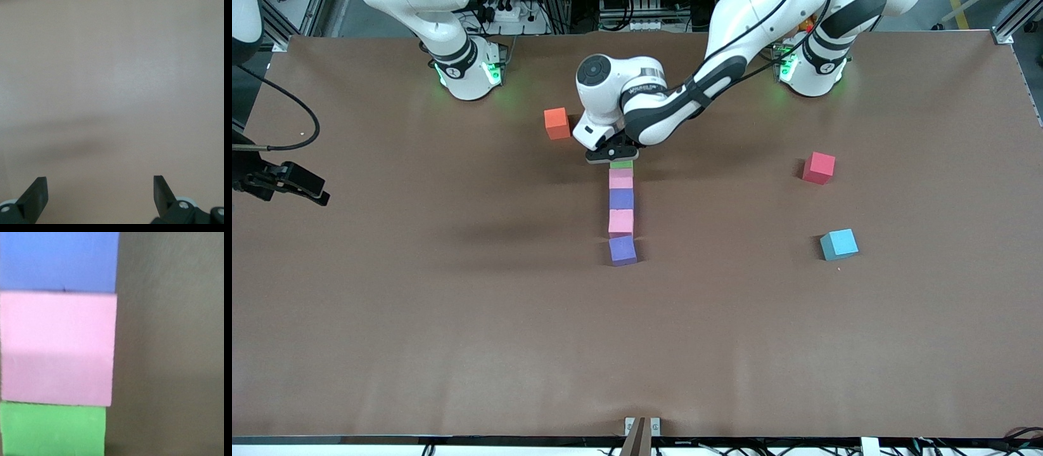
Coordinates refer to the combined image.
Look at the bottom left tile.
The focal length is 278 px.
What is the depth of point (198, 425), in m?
0.20
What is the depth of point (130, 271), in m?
0.19
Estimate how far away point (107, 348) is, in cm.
14.1
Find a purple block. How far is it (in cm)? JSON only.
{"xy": [57, 349], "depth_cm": 14.2}
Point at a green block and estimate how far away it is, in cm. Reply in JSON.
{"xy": [53, 443], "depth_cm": 15.4}
